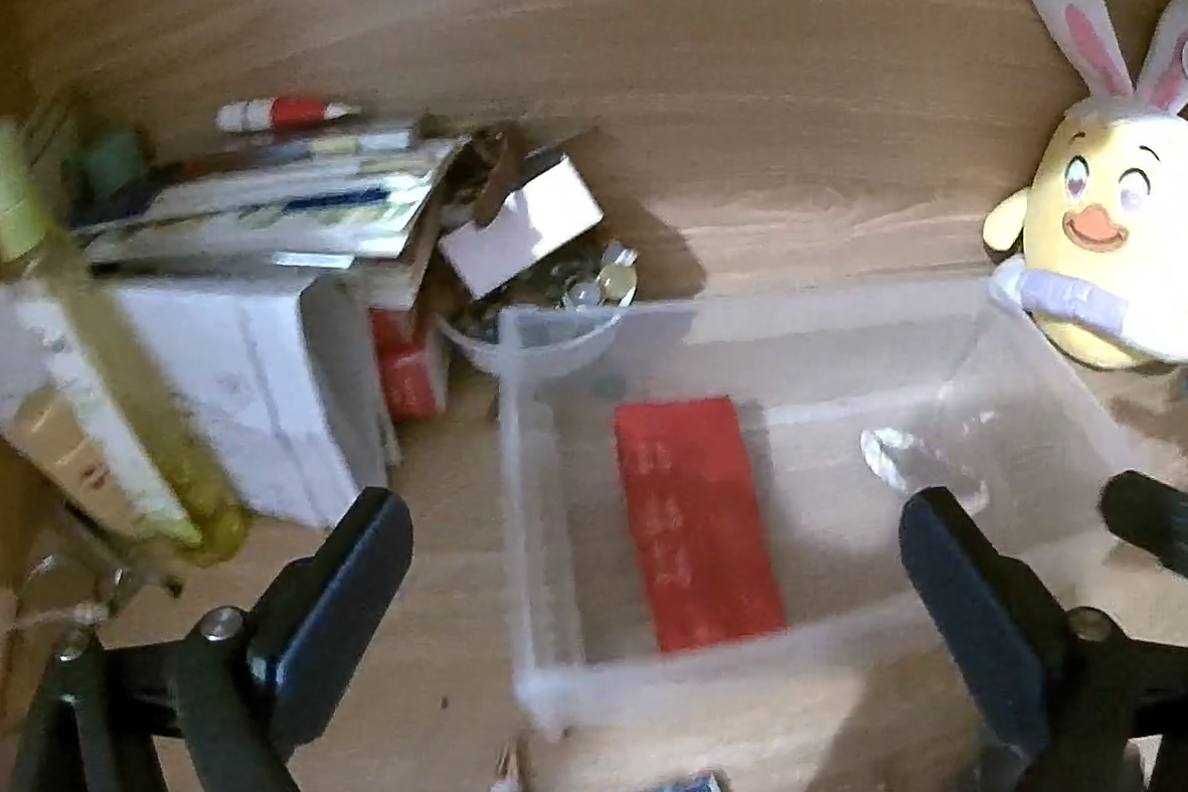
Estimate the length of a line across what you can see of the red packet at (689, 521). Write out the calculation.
Physical size ≈ 5.7 cm
Opposite edges: (630, 535), (759, 505)
Size in the image = √((759 - 630)² + (535 - 505)²) = 132 px
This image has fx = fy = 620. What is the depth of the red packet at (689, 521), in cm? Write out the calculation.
Depth = focal length × physical size / size in the image = 620 × 5.7 / 132 = 26.8 cm
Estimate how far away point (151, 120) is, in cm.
25.5
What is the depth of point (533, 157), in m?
0.281
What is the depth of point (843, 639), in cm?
16.0
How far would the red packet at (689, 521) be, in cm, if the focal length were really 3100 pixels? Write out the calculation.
Depth = focal length × physical size / size in the image = 3100 × 5.7 / 132 = 133.9 cm
